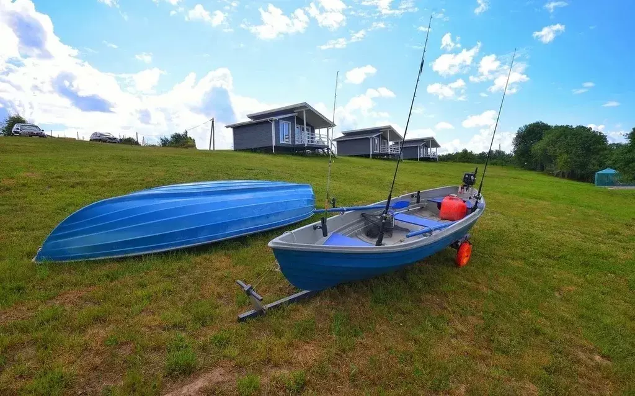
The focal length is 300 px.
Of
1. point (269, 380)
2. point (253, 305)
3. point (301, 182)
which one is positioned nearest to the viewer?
point (269, 380)

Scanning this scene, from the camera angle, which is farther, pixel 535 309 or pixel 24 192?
pixel 24 192

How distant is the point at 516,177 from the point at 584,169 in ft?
83.4

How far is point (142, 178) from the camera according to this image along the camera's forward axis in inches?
439

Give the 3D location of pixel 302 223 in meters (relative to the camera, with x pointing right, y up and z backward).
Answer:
(-0.38, -0.65, -7.88)

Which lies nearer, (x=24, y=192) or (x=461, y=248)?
(x=461, y=248)

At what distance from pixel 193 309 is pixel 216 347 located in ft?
2.69

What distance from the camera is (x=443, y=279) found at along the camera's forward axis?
525cm

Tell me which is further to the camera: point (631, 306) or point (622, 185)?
point (622, 185)

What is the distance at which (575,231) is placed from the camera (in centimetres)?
931

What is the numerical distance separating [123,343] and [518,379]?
422 centimetres

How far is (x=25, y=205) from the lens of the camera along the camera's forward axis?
7.40m

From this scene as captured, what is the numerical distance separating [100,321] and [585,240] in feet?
36.3

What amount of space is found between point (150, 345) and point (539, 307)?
17.8ft

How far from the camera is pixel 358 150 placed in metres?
42.0

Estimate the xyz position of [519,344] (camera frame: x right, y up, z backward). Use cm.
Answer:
(252, -182, -376)

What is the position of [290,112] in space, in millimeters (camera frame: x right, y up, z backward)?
(-2655, 8391, -29766)

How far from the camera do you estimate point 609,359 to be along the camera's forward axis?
3.68 metres

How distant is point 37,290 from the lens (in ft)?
13.2

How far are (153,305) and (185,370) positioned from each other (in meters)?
1.32

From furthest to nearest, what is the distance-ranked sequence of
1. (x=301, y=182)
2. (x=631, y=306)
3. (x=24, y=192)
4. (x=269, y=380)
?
(x=301, y=182)
(x=24, y=192)
(x=631, y=306)
(x=269, y=380)

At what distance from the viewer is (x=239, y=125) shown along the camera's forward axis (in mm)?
30766

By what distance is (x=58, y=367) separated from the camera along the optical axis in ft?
9.26
